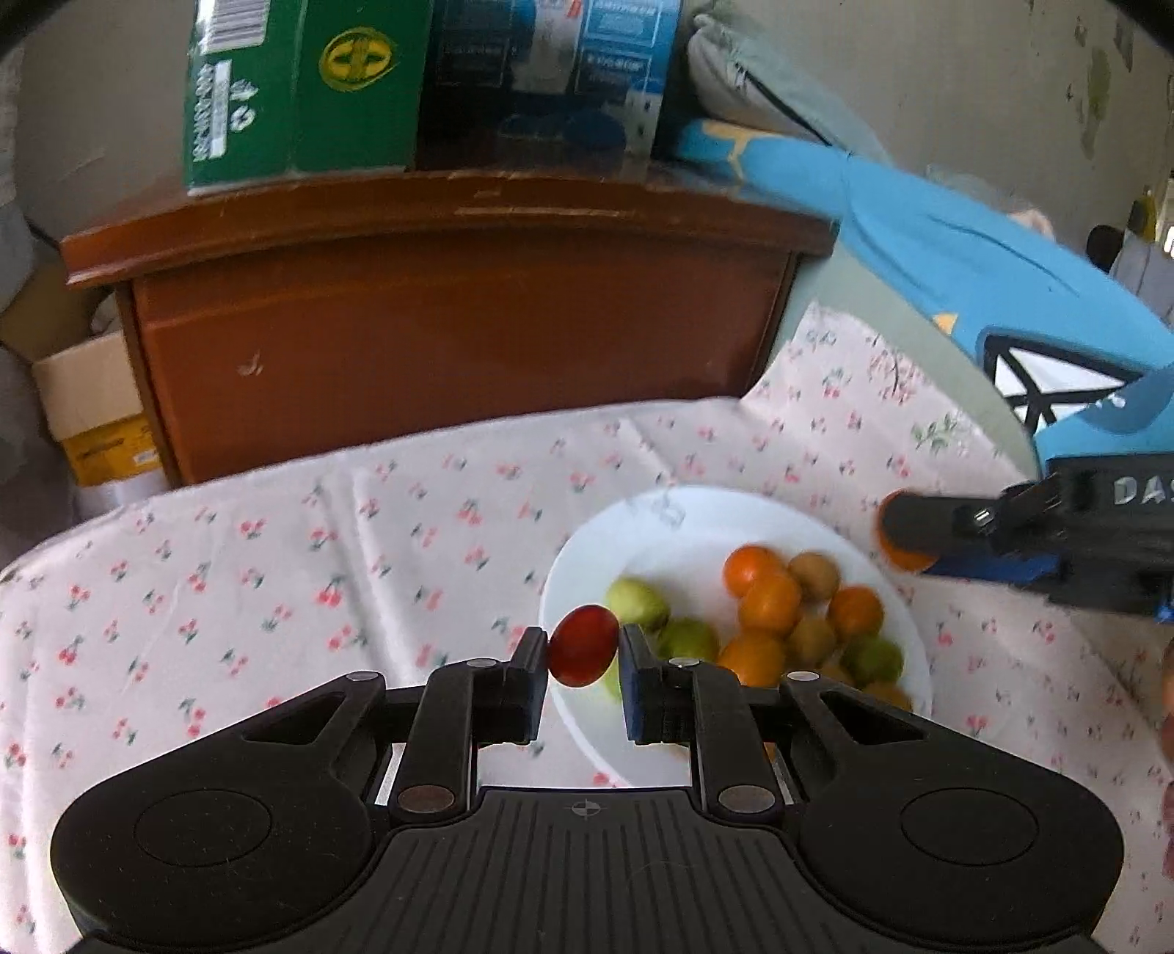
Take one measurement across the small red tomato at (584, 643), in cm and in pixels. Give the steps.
Real size: about 2.4 cm
Endpoints: (559, 682), (607, 609)
Apparent size = sqrt((607 - 559)^2 + (682 - 609)^2) = 87 px
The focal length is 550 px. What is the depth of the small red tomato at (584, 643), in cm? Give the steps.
Distance from the camera = focal length * real size / apparent size = 550 * 2.4 / 87 = 15.2 cm
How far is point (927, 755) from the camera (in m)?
0.062
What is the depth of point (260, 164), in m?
0.177
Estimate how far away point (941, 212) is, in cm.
26.9
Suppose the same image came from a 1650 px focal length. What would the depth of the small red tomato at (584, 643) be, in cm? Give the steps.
Distance from the camera = focal length * real size / apparent size = 1650 * 2.4 / 87 = 45.5 cm
